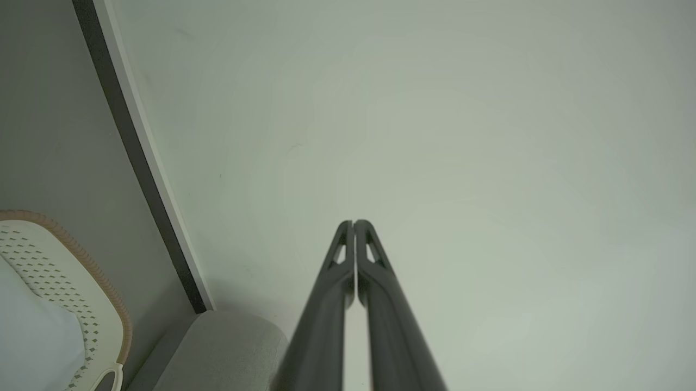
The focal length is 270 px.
depth reading for the spot at (617, 282) ... 70.9 centimeters.
depth reading for the spot at (464, 313) ... 80.6 centimeters.
depth reading for the spot at (109, 289) ... 37.4 centimeters.
depth reading for the spot at (628, 177) ... 57.0 centimeters.
